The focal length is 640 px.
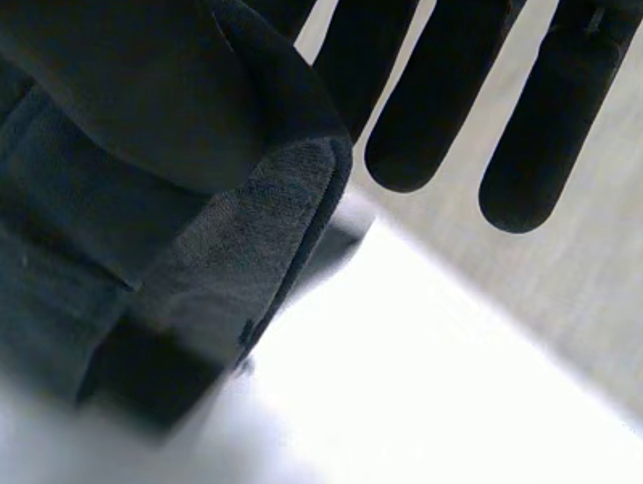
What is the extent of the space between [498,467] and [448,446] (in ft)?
0.122

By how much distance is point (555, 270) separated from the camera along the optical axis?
0.541m

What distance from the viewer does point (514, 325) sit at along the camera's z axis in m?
0.555

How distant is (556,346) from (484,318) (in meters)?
0.071

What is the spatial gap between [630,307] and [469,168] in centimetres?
17.4

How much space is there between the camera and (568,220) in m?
0.532

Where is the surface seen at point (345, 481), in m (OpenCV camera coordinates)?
(0.012, 0.119, 0.321)

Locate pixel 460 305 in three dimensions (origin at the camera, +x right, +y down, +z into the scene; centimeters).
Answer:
(11.5, 5.2, 53.1)

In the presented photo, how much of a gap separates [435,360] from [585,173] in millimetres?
210

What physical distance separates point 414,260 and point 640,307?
0.186 m

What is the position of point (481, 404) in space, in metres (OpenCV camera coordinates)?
(0.107, 0.109, 0.433)

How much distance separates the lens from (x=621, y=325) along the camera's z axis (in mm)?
525

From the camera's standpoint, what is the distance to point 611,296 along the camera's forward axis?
526 millimetres

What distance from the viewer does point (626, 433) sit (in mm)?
504

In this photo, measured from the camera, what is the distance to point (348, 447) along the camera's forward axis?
1.114 ft

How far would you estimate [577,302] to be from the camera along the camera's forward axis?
1.761 feet

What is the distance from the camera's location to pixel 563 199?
0.531 m

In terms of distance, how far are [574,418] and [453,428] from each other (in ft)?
0.454
